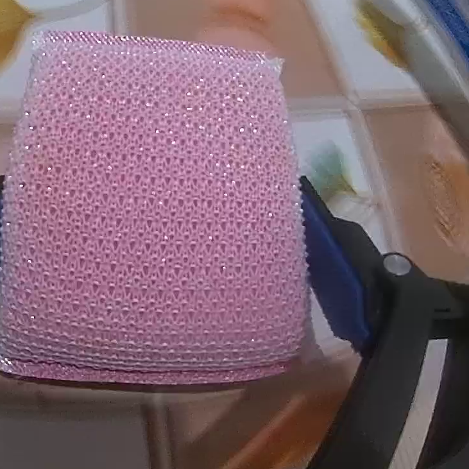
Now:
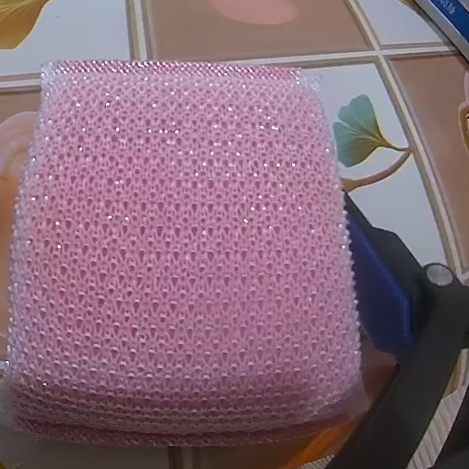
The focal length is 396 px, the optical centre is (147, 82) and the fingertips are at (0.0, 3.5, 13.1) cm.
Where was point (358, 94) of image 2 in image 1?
[327, 140]
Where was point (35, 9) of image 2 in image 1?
[15, 31]
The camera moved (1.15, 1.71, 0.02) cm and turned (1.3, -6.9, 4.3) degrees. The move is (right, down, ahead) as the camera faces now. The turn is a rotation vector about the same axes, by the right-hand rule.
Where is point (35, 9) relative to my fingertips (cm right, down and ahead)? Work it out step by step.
Same point in image 1: (15, 31)
Lens distortion: small
With the camera's turn undone = (15, 31) rotated by (-1.3, 6.9, -4.3) degrees = (63, 50)
Shift in y = 50 - 9 = 41 px
Pixels from centre = 50 - 82 = -32 px
Depth = (focal length × move down - pixels from centre × move ahead) / shift = (396 × 1.71 - (-32) × 0.02) / 41 = (677.16 - (-0.64)) / 41 = 677.8 / 41 = 16.5 cm
Right of the camera = (x - centre x) × depth / focal length = (35 - 147) × 16.5 / 396 = -4.7 cm
Down from the camera = (y - centre y) × depth / focal length = (9 - 82) × 16.5 / 396 = -3.0 cm
From the fingertips = (right, down, depth) - fingertips = (-4.7, -3.0, 16.5) - (0.0, 3.5, 13.1) = (-4.7, -6.5, 3.4) cm
Between the fingers? no
